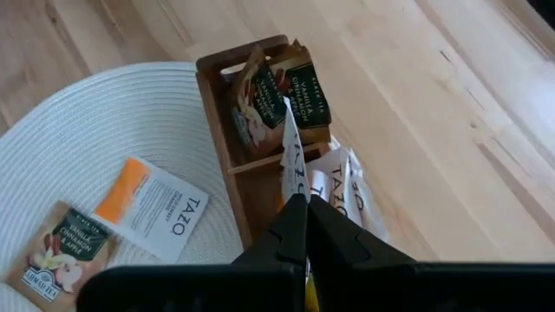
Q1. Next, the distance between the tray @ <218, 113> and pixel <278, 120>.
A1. approx. 5.0 centimeters

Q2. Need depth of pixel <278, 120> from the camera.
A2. approx. 19.0 centimeters

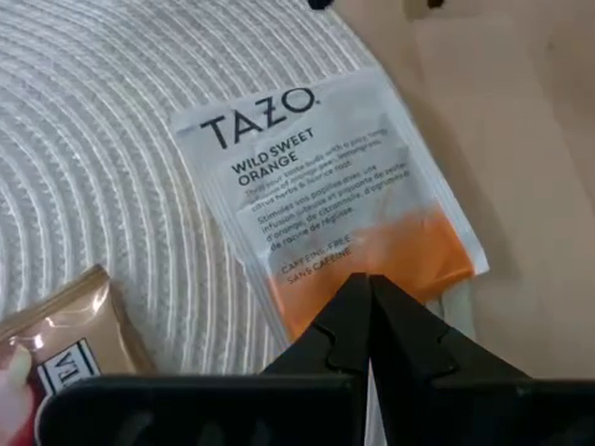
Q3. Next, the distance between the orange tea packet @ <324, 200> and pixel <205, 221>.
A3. approx. 3.4 centimeters

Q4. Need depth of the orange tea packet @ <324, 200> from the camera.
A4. approx. 11.6 centimeters

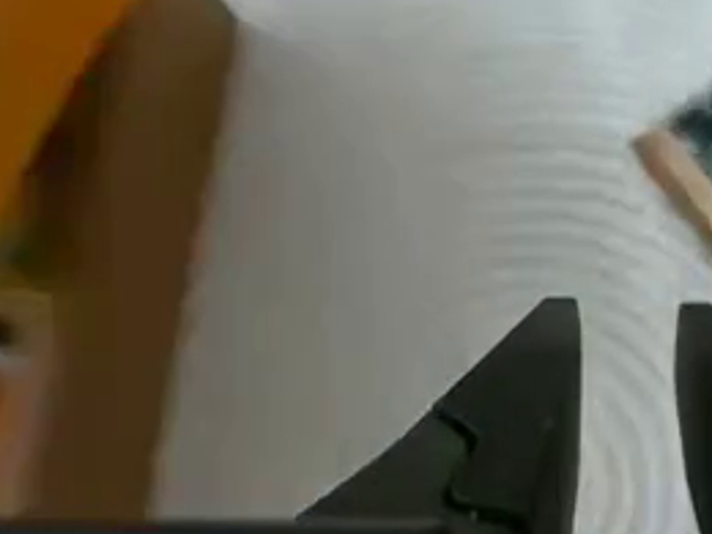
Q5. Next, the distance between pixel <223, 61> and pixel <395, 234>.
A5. approx. 6.3 centimeters

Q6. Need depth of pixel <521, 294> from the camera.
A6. approx. 20.6 centimeters

